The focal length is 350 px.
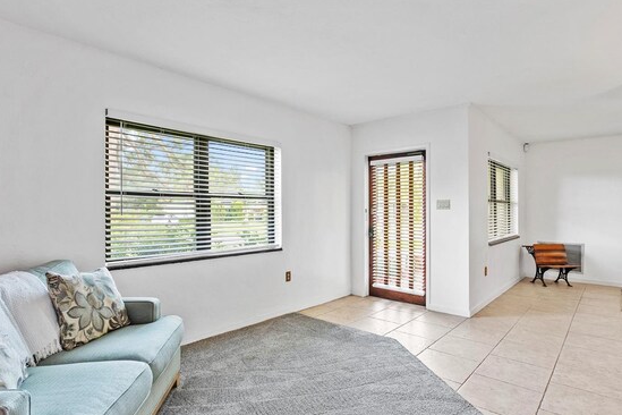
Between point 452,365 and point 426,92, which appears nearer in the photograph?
point 452,365

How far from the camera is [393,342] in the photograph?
10.6 ft

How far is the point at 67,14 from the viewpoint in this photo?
2267 millimetres

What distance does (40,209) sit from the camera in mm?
2435

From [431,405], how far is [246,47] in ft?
9.13

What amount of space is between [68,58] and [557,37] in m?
3.52

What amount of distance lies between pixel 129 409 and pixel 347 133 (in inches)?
168

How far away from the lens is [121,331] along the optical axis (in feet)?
7.19

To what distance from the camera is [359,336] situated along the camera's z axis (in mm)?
3412

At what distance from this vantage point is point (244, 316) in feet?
12.1

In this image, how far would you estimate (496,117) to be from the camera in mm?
4627

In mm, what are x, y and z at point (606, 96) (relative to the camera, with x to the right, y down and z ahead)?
(3214, -1199, 3751)

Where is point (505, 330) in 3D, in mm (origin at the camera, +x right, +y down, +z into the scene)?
(1994, 1257, 3537)

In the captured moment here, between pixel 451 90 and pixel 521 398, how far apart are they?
2.79 metres

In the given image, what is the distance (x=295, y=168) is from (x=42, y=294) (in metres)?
2.79

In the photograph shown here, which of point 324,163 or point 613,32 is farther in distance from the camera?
point 324,163

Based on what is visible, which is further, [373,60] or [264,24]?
[373,60]

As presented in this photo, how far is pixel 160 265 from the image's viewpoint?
9.93 feet

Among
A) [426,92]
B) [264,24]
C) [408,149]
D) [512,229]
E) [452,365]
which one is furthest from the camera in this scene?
[512,229]

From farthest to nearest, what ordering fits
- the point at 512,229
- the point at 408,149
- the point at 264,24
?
the point at 512,229
the point at 408,149
the point at 264,24

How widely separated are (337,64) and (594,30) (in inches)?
71.4

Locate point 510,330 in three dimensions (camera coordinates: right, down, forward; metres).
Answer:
(2.04, 1.26, 3.53)

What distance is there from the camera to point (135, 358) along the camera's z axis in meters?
1.86
